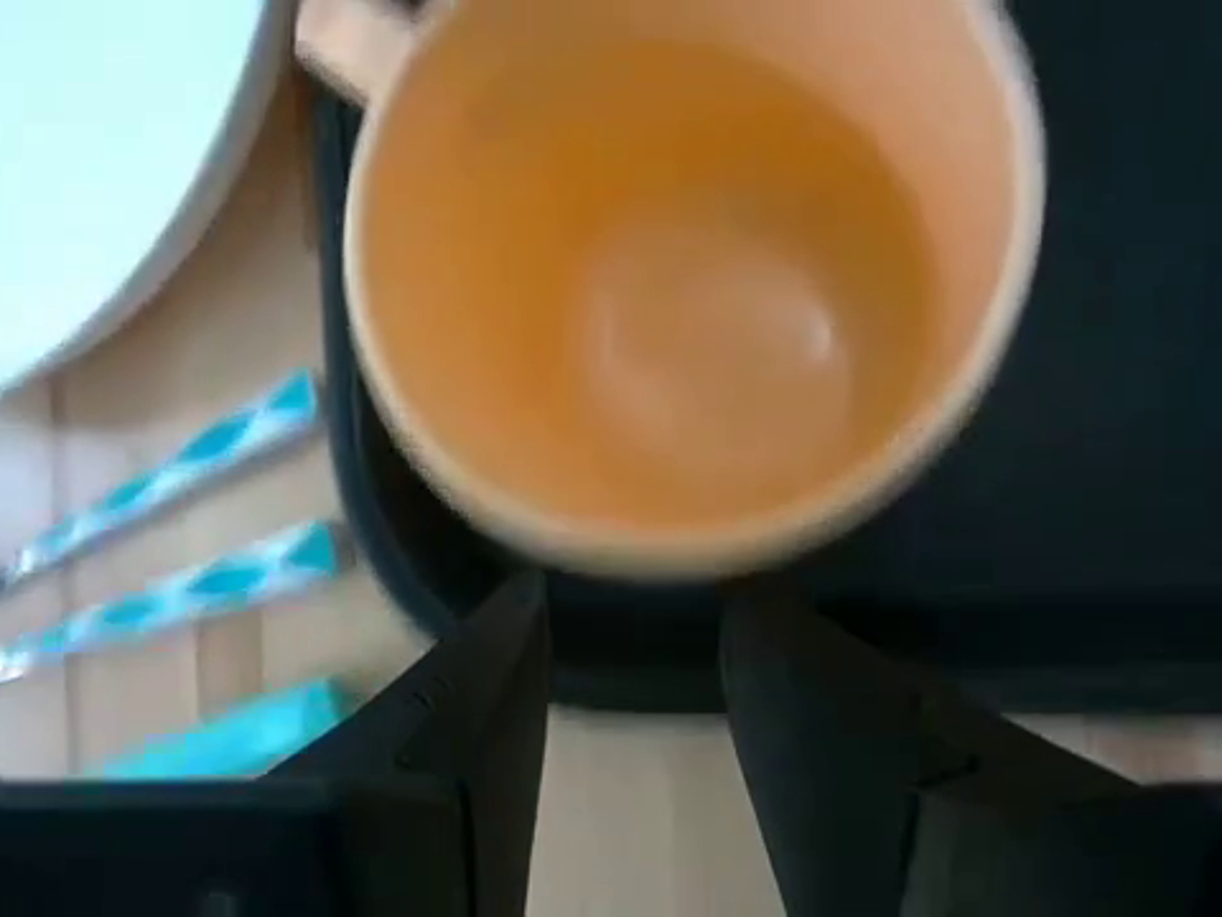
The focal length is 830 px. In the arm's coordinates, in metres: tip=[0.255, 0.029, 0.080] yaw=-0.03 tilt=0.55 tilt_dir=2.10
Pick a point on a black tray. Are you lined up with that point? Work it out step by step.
Black tray: pixel (1164, 383)
Where the gripper would land: (719, 588)
Gap right in the image: about 0.088 m
Gap up in the image: about 0.041 m
Image right, in the arm's axes = (cos(yaw), sin(yaw)) = (cos(-0.03), sin(-0.03)) = (1.000, -0.030)
Image up, in the arm's axes = (-sin(yaw), cos(yaw)) = (0.030, 1.000)
Move = gap right * image right + gap up * image up = 0.088 * (1.000, -0.030) + 0.041 * (0.030, 1.000) = (0.089, 0.038) m
New position = tip + move = (0.255, 0.029) + (0.089, 0.038) = (0.344, 0.067) m
Distance to move = sqrt(0.089^2 + 0.038^2) = 0.097 m
Lined up (within 0.02 m)? 0.097 >= 0.02, so no
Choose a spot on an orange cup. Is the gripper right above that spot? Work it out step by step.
Orange cup: pixel (686, 281)
Where the gripper would land: (719, 588)
Gap right in the image: about 0.001 m
Gap up in the image: about 0.055 m
Image right, in the arm's axes = (cos(yaw), sin(yaw)) = (cos(-0.03), sin(-0.03)) = (1.000, -0.030)
Image up, in the arm's axes = (-sin(yaw), cos(yaw)) = (0.030, 1.000)
Move = gap right * image right + gap up * image up = 0.001 * (1.000, -0.030) + 0.055 * (0.030, 1.000) = (0.003, 0.055) m
New position = tip + move = (0.255, 0.029) + (0.003, 0.055) = (0.258, 0.084) m
Distance to move = sqrt(0.003^2 + 0.055^2) = 0.055 m
Lined up (within 0.02 m)? 0.055 >= 0.02, so no
